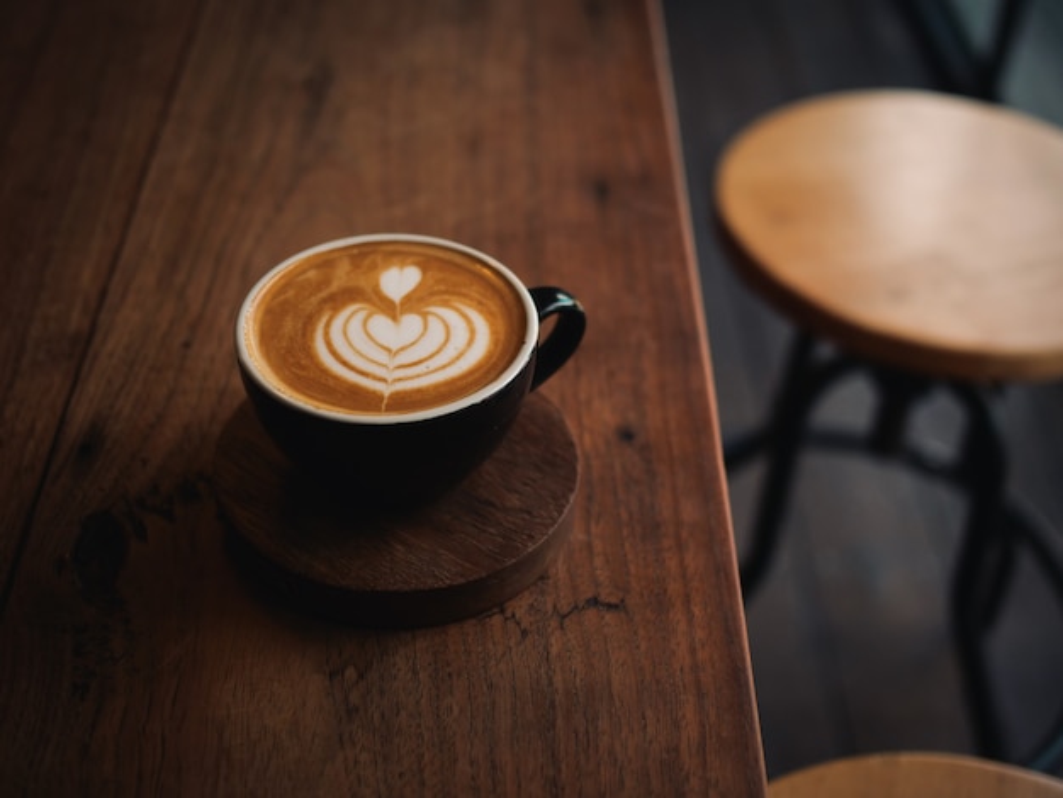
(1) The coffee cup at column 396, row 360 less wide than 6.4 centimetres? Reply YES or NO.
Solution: NO
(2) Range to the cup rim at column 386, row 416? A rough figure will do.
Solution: Approximately 0.49 metres
